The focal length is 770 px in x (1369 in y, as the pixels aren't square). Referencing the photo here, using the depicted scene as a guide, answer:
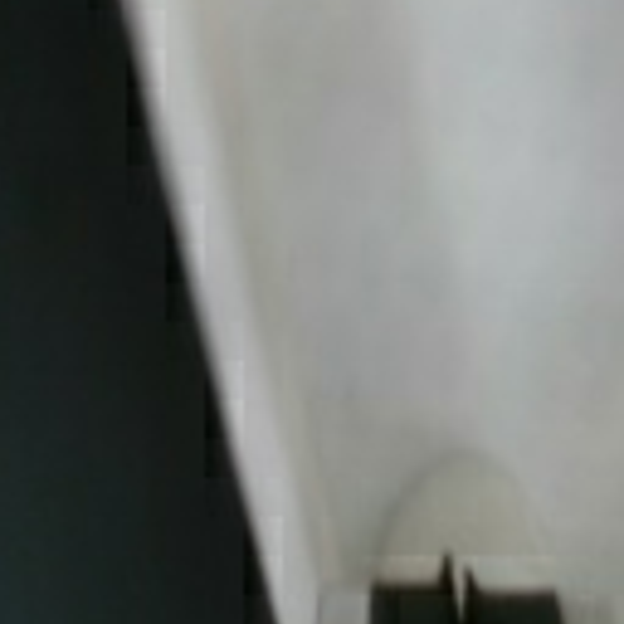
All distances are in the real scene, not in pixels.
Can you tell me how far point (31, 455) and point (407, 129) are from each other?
0.074 metres

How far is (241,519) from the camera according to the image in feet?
0.477

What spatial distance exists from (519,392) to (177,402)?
0.062 meters

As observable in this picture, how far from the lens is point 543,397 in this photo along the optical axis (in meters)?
0.138

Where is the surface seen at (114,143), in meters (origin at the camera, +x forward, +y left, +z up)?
(0.136, 0.033, 0.016)

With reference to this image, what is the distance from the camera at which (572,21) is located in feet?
0.419

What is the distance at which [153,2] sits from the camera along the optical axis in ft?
0.420

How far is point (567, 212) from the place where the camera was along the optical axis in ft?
0.435

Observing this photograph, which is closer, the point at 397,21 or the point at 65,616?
the point at 397,21

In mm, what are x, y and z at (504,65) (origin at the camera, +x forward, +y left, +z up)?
(129, -33, 24)

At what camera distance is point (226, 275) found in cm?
13.3

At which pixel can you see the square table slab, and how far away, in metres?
(587, 138), 0.130 metres

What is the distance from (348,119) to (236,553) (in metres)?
0.050

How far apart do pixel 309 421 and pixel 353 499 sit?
0.011 metres

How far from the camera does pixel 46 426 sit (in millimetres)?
144

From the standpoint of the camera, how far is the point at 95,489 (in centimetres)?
14.5
